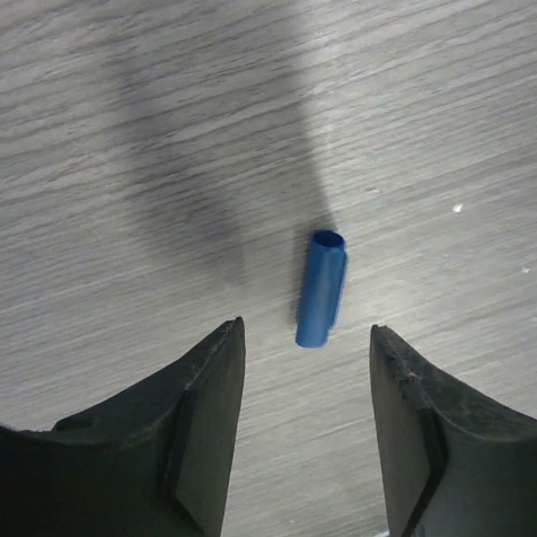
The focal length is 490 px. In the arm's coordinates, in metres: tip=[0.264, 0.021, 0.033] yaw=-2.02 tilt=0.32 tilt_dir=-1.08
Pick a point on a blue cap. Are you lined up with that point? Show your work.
Blue cap: at (325, 271)
Going straight down, the gripper lands at: (294, 293)
Offset right in the picture ~ 0.009 m
Offset up in the picture ~ 0.011 m
Picture right, in the arm's axes = (cos(yaw), sin(yaw)) = (cos(-2.02), sin(-2.02)) = (-0.434, -0.901)
Picture up, in the arm's axes = (-sin(yaw), cos(yaw)) = (0.901, -0.434)
Move = offset right * picture right + offset up * picture up = 0.009 * (-0.434, -0.901) + 0.011 * (0.901, -0.434) = (0.006, -0.013) m
New position = tip + move = (0.264, 0.021) + (0.006, -0.013) = (0.270, 0.008) m
Distance to move = sqrt(0.006**2 + (-0.013)**2) = 0.014 m
Lined up (within 0.02 m)? 0.014 < 0.02, so yes
